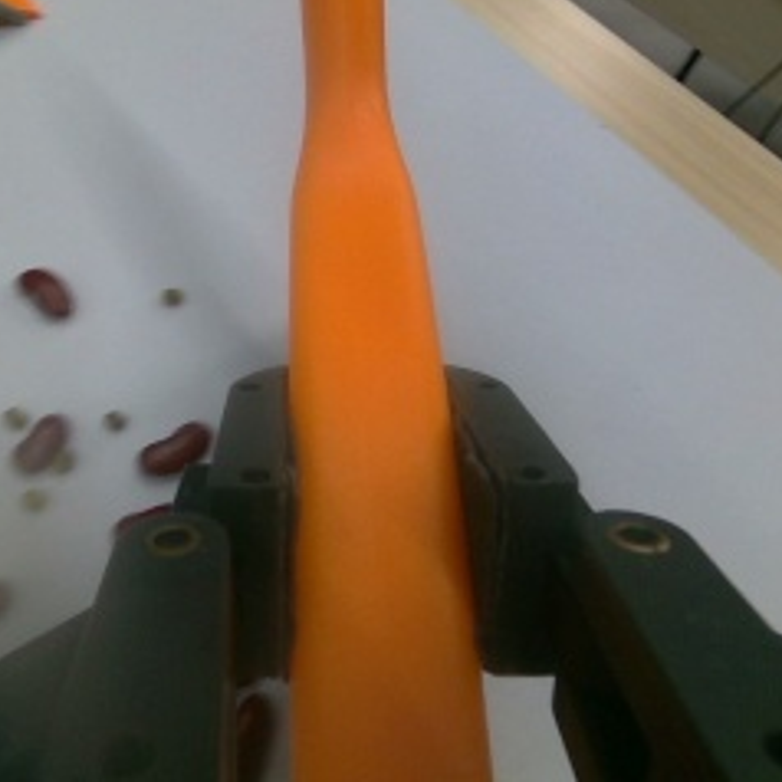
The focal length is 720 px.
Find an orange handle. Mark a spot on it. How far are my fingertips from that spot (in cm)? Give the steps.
Where the fingertips would meet: at (357, 428), depth ≈ 11.2 cm
Orange handle: at (386, 665), depth ≈ 7.5 cm
Forward = object depth - fingertip depth = 7.5 - 11.2 = -3.7 cm
Right of the fingertips ≈ 0.0 cm
Down from the fingertips ≈ 2.3 cm
Straight-line distance = √(forward² + right² + down²) = √((-3.7)² + 0.0² + 2.3²) = 4.4 cm
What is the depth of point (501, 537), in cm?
7.5
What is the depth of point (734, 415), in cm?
19.7
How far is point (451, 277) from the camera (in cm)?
20.5
